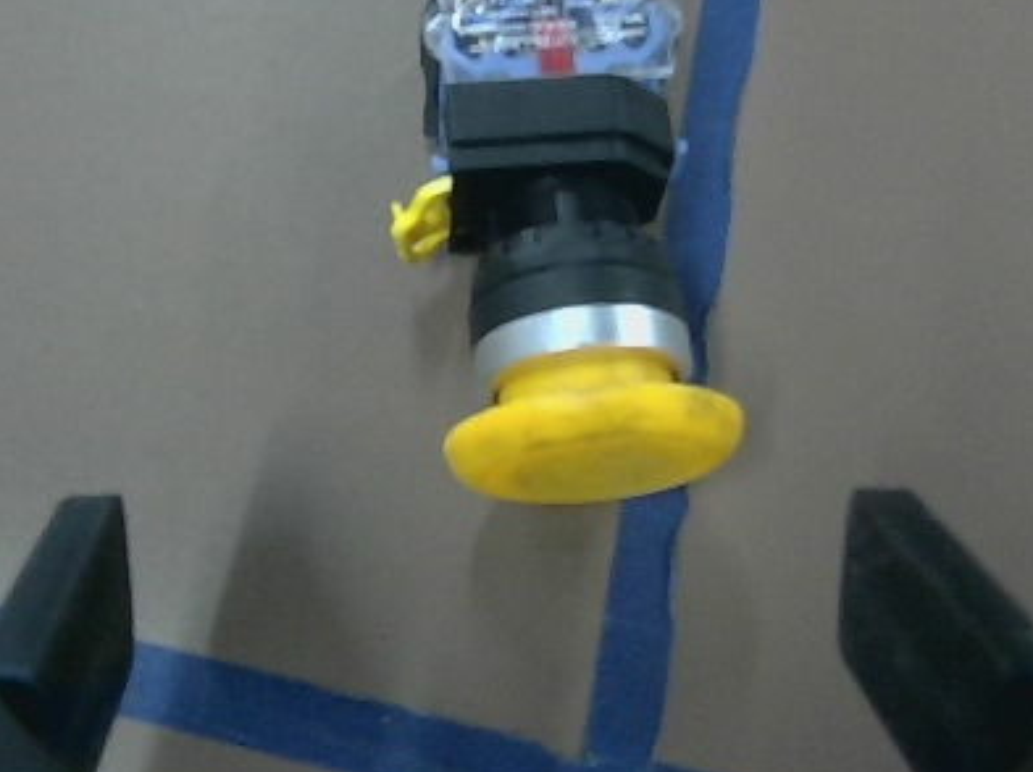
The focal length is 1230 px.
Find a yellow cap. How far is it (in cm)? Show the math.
Location: (597, 424)
Edges: (456, 425), (742, 425)
Size in pixels = 742 - 456 = 286 px
Real size ≈ 3.6 cm
Depth = focal length * real size / size in pixels = 1230 * 3.6 / 286 = 15.5 cm
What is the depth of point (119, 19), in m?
0.211
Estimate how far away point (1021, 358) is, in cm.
18.4
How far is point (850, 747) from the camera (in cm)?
16.3
